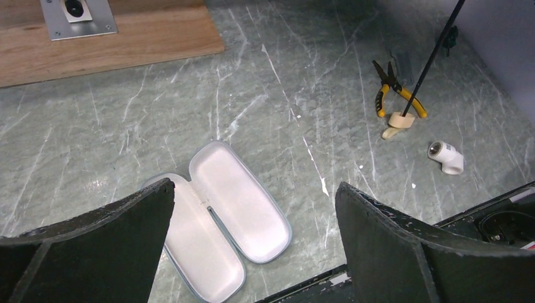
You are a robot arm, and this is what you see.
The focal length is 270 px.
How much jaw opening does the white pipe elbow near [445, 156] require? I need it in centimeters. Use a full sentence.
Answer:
The white pipe elbow near [445, 156] is roughly 3.6 cm across.
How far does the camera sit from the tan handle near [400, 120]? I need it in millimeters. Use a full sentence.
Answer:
The z-distance from the camera to the tan handle near [400, 120] is 518 mm.
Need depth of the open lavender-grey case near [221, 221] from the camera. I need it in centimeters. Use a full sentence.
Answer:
The open lavender-grey case near [221, 221] appears at a camera distance of 38.6 cm.
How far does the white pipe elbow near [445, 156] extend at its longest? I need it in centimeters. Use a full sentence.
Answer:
The physical length of the white pipe elbow near [445, 156] comes to roughly 7.3 cm.
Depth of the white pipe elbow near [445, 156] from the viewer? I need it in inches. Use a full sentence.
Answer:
Seen from the camera, the white pipe elbow near [445, 156] lies at a depth of 19.7 in.
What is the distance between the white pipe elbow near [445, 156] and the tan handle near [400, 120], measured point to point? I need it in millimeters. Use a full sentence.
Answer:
The white pipe elbow near [445, 156] and the tan handle near [400, 120] sit about 104 mm from each other.
